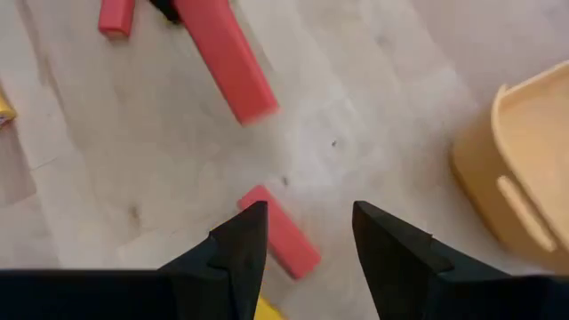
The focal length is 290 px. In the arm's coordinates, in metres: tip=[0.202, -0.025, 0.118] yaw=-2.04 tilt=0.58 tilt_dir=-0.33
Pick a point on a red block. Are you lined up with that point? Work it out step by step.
Red block: pixel (279, 231)
Spot straight below the gripper: (314, 217)
Gap right in the picture ≈ -0.026 m
Gap up in the picture ≈ -0.011 m
Picture right, in the arm's axes = (cos(yaw), sin(yaw)) = (cos(-2.04), sin(-2.04)) = (-0.452, -0.892)
Picture up, in the arm's axes = (-sin(yaw), cos(yaw)) = (0.892, -0.452)
Move = gap right · picture right + gap up · picture up = -0.026 · (-0.452, -0.892) + (-0.011) · (0.892, -0.452) = (0.002, 0.028) m
New position = tip + move = (0.202, -0.025) + (0.002, 0.028) = (0.204, 0.003) m
Length of the move = √(0.002² + 0.028²) = 0.028 m
Lined up (within 0.02 m)? 0.028 ≥ 0.02, so no
